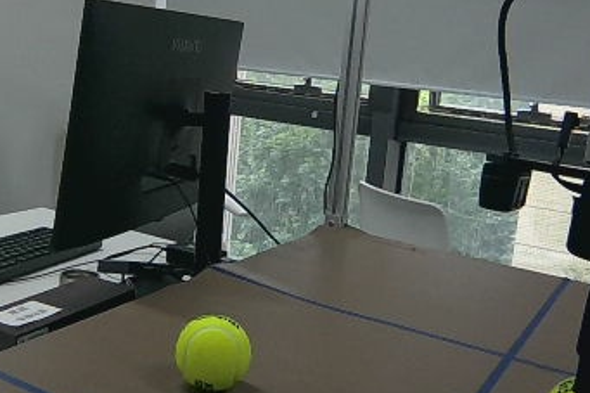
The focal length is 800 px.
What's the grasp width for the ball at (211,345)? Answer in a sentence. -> It measures about 68 millimeters.
